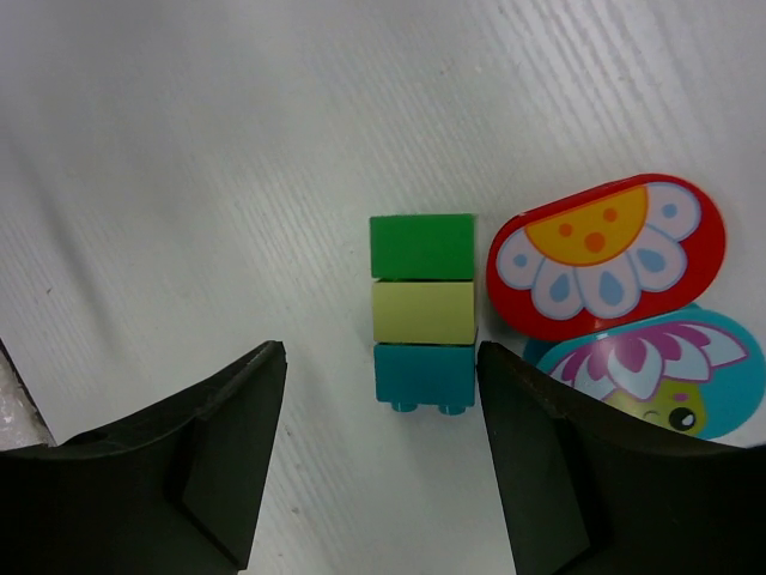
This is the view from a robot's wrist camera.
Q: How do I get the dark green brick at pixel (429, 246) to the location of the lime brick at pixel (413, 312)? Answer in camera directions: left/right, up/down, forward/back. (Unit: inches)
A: Left 0.2 inches, down 0.8 inches and forward 0.2 inches.
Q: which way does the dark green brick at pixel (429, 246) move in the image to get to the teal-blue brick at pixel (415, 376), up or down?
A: Down.
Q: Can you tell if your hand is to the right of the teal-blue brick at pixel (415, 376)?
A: No.
